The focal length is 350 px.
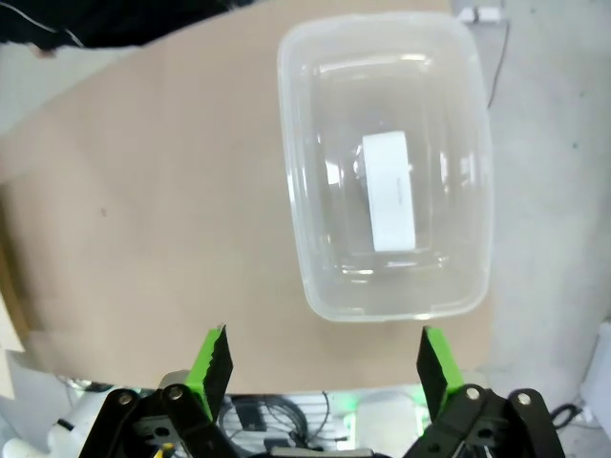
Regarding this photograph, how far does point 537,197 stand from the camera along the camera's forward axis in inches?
48.65

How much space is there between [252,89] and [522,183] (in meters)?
1.26

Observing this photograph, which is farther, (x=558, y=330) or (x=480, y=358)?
(x=558, y=330)

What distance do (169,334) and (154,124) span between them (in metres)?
0.35

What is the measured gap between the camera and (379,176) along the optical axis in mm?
369

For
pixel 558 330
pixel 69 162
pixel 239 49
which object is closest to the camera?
pixel 239 49

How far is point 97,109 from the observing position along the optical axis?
0.48m

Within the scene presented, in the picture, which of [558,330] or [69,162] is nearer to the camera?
[69,162]

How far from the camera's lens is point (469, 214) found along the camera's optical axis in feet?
1.30

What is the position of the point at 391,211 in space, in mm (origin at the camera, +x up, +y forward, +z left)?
(29, 381, -97)

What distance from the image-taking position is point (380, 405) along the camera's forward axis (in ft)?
2.10

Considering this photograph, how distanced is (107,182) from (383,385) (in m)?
0.56

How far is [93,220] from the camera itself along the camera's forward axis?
528mm

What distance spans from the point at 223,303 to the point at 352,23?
428 millimetres

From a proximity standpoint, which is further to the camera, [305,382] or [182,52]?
[305,382]

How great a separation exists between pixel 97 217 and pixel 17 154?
0.28 metres

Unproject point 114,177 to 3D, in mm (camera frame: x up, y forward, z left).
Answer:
(96, 501, 313)

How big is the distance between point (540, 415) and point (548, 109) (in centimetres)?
153.8

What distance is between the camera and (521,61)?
1.10m

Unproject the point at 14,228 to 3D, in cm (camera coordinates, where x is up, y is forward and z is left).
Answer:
(1.8, 57.3, 64.6)

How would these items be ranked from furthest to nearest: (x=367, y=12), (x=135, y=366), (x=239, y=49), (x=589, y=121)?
(x=589, y=121)
(x=135, y=366)
(x=239, y=49)
(x=367, y=12)

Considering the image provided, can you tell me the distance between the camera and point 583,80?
3.446 feet

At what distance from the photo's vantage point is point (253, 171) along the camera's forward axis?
1.524 ft
